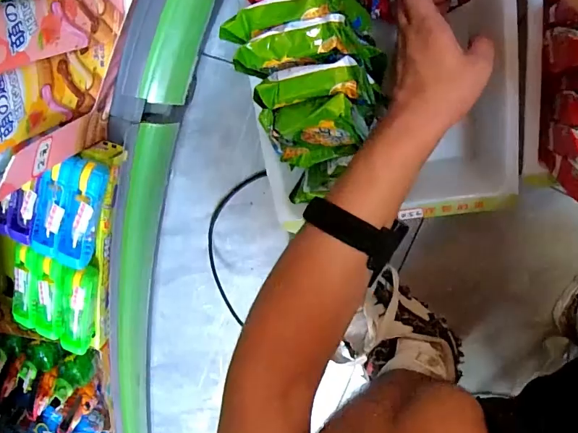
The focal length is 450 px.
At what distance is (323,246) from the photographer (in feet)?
1.062

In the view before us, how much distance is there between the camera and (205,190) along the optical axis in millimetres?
572

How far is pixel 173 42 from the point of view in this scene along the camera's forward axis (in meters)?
0.330

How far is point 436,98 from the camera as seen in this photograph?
327 mm

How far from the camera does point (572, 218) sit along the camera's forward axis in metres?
0.498

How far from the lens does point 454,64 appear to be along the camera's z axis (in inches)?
12.81

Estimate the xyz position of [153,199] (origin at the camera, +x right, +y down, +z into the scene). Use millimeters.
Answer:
(-132, -17, 416)

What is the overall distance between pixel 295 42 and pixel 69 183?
0.206m

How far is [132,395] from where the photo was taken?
51.6 centimetres

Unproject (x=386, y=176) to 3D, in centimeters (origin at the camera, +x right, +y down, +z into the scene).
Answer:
(7.3, -3.1, 33.3)

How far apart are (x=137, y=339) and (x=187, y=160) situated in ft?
0.720

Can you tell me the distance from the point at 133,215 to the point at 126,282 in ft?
0.257

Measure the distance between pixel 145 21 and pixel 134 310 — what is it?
0.293 metres

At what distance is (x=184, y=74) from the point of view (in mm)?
351

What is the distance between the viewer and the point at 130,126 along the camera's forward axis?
1.208 feet

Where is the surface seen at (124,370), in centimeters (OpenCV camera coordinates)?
(-20.9, 17.2, 48.8)

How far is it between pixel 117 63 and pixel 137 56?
21 mm
